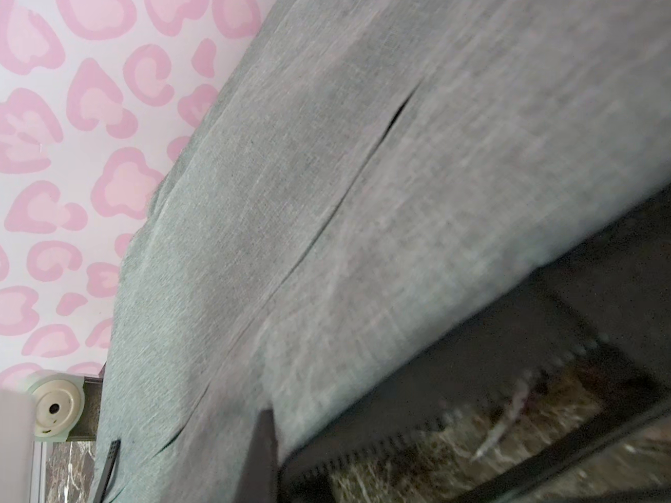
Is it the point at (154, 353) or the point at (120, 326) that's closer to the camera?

The point at (154, 353) is the nearer one.

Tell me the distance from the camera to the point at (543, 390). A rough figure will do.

Somewhere near 6 inches.

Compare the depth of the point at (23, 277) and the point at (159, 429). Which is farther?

The point at (23, 277), I'd say.

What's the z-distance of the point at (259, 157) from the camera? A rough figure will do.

Somewhere near 7 inches.

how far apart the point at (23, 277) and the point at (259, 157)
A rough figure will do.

My estimate is 15 inches.

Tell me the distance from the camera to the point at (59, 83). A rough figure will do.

The depth is 12 inches.

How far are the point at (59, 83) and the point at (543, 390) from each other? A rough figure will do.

Best guess: 18 inches.

